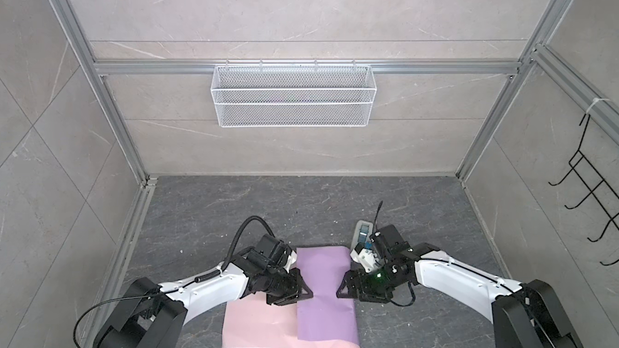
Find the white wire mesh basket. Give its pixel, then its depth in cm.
(240, 101), 95.2 cm
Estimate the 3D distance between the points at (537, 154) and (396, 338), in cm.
63.1
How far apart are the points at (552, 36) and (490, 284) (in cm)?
74.5
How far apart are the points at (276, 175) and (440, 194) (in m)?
0.588
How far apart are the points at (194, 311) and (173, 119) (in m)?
0.747
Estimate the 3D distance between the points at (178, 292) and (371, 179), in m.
0.883
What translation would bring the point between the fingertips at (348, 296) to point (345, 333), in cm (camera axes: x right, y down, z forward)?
-2.3, 6.7, -7.7
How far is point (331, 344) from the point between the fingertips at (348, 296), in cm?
12.6
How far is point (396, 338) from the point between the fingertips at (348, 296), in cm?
15.8
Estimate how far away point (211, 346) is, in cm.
84.9
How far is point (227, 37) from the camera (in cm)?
88.7
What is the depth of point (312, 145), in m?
1.162
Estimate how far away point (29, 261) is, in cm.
73.3
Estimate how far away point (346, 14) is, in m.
0.840
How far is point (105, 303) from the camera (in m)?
0.447
